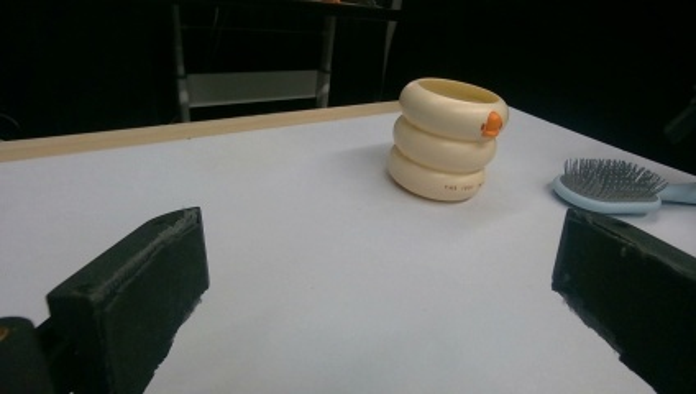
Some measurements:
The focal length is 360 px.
Pixel (409, 91) or pixel (289, 115), farther from camera?
Options: pixel (289, 115) | pixel (409, 91)
Answer: pixel (289, 115)
Pixel (243, 92) or pixel (444, 146), farther from camera?
Options: pixel (444, 146) | pixel (243, 92)
Answer: pixel (243, 92)
Pixel (358, 33) or pixel (178, 293), farther from camera?
Options: pixel (178, 293) | pixel (358, 33)
Answer: pixel (358, 33)
